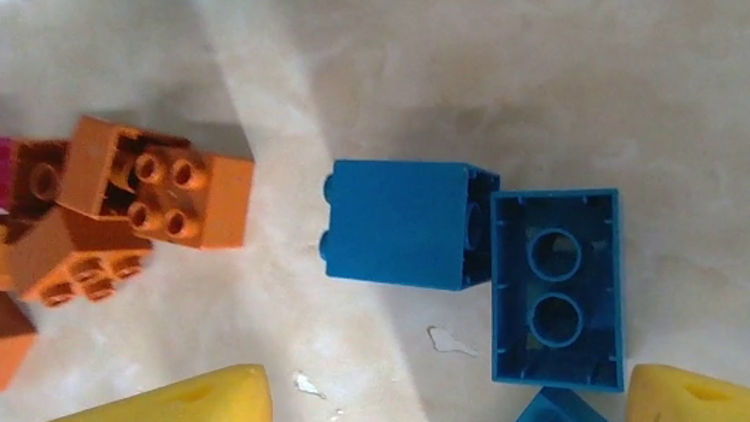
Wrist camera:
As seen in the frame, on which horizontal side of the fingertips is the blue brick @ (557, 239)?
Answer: Right.
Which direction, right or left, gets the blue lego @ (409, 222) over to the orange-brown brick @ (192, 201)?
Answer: Left.
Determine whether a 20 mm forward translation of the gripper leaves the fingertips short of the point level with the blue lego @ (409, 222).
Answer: Yes.
